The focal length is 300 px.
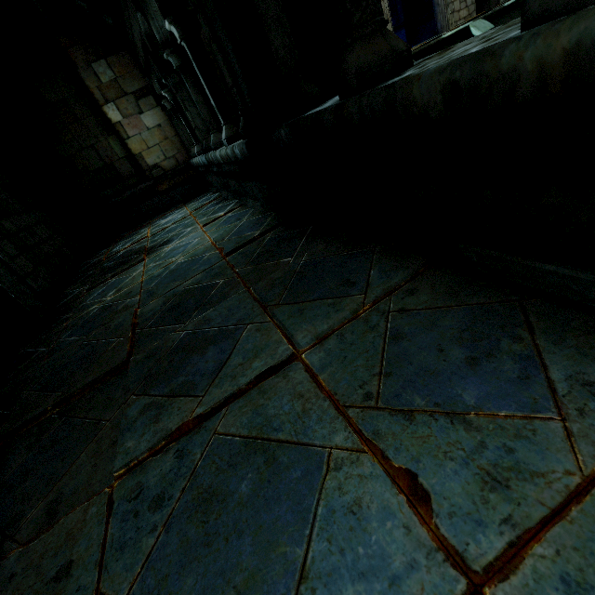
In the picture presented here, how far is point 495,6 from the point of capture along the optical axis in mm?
12102

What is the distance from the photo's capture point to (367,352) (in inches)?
51.3

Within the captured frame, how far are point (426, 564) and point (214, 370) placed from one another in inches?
46.5

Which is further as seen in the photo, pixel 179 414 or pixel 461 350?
pixel 179 414

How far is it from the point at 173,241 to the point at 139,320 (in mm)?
2472

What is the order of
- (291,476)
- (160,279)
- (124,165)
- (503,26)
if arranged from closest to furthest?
1. (291,476)
2. (503,26)
3. (160,279)
4. (124,165)

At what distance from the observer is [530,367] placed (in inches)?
38.3

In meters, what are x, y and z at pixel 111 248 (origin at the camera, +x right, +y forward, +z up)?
(-4.22, 6.74, 1.11)

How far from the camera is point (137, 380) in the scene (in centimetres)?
182

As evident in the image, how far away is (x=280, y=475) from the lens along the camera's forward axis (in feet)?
3.36

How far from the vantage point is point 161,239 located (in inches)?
211

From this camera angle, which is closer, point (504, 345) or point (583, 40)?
point (583, 40)

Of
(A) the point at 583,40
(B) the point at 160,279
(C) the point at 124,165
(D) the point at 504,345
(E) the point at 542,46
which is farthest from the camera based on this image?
(C) the point at 124,165

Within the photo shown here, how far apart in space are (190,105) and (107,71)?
378 cm

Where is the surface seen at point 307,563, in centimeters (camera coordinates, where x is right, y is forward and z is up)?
(3, 80, -72)

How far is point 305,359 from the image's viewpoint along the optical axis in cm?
143

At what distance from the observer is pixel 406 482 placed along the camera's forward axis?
856 mm

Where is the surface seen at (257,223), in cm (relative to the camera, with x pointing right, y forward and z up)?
(-46, 349, 87)

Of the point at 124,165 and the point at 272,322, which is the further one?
the point at 124,165

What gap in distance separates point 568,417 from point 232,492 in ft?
3.48

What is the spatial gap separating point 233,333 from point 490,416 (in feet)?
4.36

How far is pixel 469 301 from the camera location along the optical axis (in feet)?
4.26

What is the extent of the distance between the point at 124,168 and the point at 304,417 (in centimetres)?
889
